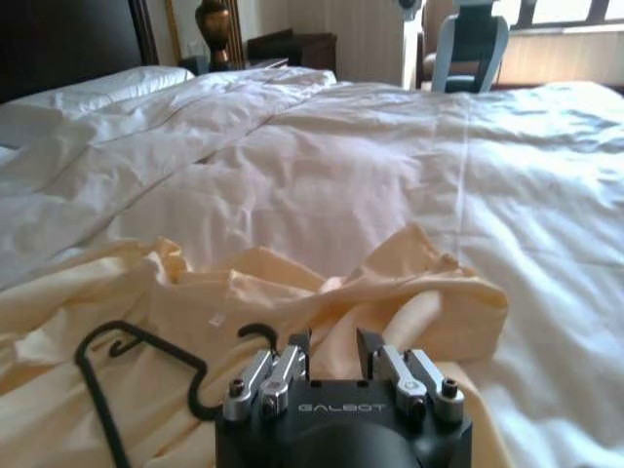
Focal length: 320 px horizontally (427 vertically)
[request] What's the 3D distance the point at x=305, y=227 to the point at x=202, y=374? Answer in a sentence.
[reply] My estimate is 26.5 centimetres.
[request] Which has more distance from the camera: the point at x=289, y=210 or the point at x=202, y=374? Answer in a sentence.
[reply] That's the point at x=289, y=210.
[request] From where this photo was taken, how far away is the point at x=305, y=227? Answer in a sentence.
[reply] It's about 54.5 centimetres away.
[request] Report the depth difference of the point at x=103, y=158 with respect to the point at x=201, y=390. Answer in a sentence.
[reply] It's 36.1 centimetres farther away.
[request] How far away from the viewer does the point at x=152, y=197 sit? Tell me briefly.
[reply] Roughly 65.9 centimetres.
